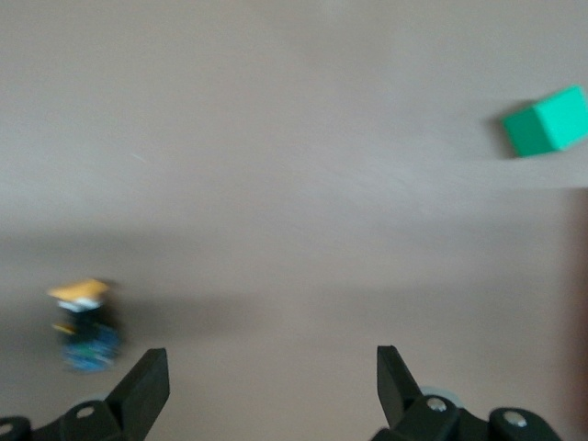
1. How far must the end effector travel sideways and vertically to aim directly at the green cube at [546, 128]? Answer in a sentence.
For a straight-on approach to the green cube at [546, 128], shift the end effector 25.2 cm to the right and 12.9 cm up.
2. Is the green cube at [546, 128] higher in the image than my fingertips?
Yes.
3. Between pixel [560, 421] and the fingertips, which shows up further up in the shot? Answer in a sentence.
The fingertips are further up in the shot.
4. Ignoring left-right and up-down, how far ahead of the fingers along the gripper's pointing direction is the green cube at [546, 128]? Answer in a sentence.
Moving straight along its axis, the tool tip reaches the level of the green cube at [546, 128] after 18.7 cm.
